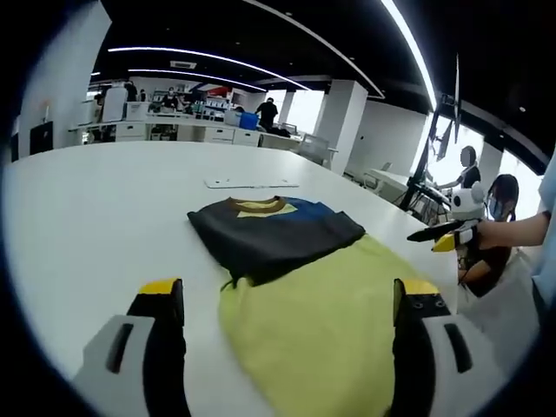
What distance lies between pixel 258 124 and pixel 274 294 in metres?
2.856

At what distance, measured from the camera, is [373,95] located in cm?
403.5

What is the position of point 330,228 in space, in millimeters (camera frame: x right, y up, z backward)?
(90, -50, -365)

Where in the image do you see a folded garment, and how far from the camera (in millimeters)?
[274, 229], 312 millimeters

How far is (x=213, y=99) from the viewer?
16.371ft

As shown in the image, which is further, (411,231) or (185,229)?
(411,231)

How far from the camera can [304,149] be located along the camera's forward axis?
2945 millimetres

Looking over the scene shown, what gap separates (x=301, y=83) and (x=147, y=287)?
20.734 feet

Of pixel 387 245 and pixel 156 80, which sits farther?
pixel 156 80

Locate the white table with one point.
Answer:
[105,208]

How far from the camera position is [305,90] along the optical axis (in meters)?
5.345

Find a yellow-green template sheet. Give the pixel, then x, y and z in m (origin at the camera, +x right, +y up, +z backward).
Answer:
(331, 330), at (0.050, -0.141, -0.164)

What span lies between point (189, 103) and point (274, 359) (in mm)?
6129

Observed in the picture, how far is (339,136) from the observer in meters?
4.041

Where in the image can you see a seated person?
(501, 202)

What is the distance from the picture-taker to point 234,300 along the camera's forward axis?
17.1 centimetres

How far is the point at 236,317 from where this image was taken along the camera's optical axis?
15.2 centimetres

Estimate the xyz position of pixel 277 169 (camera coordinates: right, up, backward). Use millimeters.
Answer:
(-35, 137, -723)

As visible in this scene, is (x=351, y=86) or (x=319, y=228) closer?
(x=319, y=228)

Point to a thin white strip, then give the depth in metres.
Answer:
(252, 183), 0.512 metres

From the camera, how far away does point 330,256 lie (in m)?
0.293

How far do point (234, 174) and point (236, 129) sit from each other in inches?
78.89
